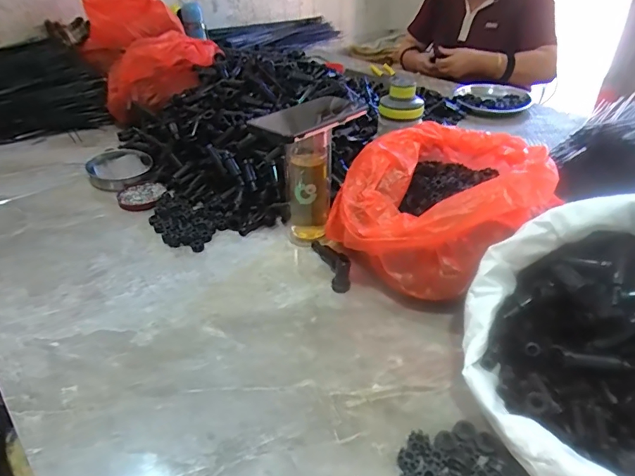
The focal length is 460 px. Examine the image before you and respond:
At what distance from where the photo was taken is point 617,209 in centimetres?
43.7

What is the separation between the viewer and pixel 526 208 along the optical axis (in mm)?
502

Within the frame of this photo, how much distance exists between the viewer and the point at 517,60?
1.267m

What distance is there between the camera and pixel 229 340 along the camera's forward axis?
20.54 inches

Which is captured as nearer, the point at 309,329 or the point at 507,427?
the point at 507,427

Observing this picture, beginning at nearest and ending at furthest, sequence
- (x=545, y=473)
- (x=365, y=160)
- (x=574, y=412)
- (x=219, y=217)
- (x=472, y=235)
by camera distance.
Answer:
1. (x=545, y=473)
2. (x=574, y=412)
3. (x=472, y=235)
4. (x=365, y=160)
5. (x=219, y=217)

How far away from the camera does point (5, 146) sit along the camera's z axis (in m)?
1.014

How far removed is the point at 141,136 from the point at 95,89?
0.323 meters

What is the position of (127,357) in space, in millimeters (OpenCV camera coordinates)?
(-211, 133, 506)

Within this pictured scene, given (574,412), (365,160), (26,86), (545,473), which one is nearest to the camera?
(545,473)

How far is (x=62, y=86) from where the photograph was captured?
108.0 cm

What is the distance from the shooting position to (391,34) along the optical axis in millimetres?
2208

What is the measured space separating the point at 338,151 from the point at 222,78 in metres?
0.387

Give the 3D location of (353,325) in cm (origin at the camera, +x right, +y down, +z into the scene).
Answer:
(4.2, 10.3, 53.5)

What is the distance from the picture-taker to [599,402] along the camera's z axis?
403 millimetres

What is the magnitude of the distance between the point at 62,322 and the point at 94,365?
94 millimetres

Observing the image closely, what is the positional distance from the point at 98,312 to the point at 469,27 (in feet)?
4.472

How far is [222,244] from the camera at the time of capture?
0.677 metres

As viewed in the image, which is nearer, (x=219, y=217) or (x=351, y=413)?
(x=351, y=413)

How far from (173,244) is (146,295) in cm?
10.4

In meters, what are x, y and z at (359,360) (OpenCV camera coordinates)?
(0.046, 0.134, 0.497)

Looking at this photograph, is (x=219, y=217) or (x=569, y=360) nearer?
(x=569, y=360)

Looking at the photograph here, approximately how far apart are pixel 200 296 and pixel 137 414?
173mm
